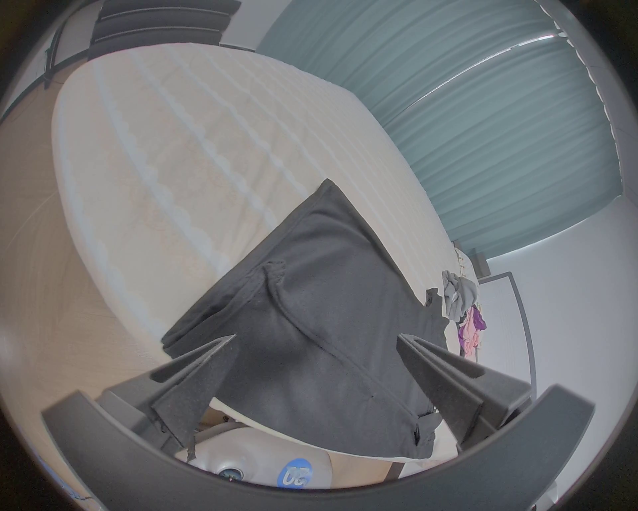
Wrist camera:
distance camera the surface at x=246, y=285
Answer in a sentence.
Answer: The camera sees the surface at x=246, y=285 at a depth of 14.3 cm.
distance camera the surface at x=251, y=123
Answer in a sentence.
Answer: The camera sees the surface at x=251, y=123 at a depth of 21.0 cm.
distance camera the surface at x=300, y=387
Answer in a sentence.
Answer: The camera sees the surface at x=300, y=387 at a depth of 14.4 cm.
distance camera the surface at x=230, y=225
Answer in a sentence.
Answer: The camera sees the surface at x=230, y=225 at a depth of 15.7 cm.
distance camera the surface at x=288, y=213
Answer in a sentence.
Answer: The camera sees the surface at x=288, y=213 at a depth of 20.4 cm.
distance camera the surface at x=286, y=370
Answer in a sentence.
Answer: The camera sees the surface at x=286, y=370 at a depth of 14.1 cm.
